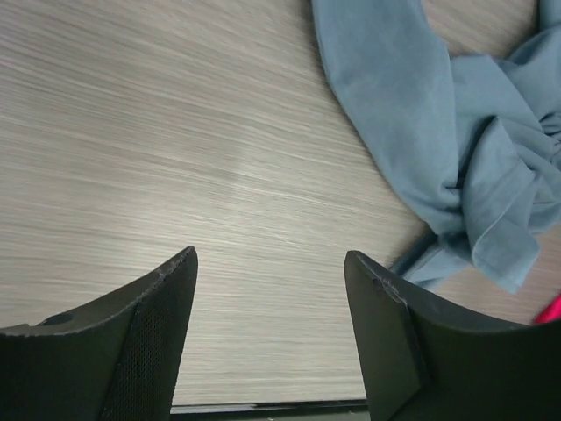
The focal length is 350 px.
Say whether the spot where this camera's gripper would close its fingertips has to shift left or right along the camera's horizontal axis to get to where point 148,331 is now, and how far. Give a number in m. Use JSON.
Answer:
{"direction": "left", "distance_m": 0.032}

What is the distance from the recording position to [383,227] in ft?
1.173

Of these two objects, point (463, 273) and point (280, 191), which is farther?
point (463, 273)

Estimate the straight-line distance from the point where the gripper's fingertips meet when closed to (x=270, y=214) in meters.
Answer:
0.162

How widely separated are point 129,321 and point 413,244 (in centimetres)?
34.9

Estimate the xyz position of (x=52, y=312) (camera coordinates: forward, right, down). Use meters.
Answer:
(0.269, -0.181, 0.079)

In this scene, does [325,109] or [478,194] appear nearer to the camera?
[325,109]

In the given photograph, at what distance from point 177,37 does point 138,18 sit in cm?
2.8

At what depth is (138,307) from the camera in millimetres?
84

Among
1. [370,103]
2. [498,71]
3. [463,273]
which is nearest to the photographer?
[370,103]

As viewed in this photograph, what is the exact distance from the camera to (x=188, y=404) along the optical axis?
0.335 meters

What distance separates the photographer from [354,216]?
0.341 metres

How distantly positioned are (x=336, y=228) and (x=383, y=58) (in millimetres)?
156

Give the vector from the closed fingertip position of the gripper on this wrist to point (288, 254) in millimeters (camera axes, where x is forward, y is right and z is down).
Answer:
(179, 10, 22)

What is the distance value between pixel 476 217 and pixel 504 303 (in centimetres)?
20.2

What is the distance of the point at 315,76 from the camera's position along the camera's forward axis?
291 mm

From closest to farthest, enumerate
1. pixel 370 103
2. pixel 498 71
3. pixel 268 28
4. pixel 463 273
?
pixel 268 28 < pixel 370 103 < pixel 498 71 < pixel 463 273

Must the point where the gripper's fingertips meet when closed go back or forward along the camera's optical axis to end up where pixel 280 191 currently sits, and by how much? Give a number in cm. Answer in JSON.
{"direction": "forward", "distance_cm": 15.9}

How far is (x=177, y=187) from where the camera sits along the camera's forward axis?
27.7 centimetres

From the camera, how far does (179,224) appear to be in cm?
28.5

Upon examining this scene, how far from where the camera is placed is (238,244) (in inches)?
12.13

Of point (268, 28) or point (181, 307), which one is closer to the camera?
point (181, 307)

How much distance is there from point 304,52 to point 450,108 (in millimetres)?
135

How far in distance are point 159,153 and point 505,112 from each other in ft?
1.047

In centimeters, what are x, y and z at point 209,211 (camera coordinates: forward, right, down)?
(29.1, -6.1, -0.1)

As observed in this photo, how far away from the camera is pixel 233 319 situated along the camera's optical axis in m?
0.326

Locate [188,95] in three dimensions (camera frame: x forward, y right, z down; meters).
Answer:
(0.262, -0.071, -0.089)
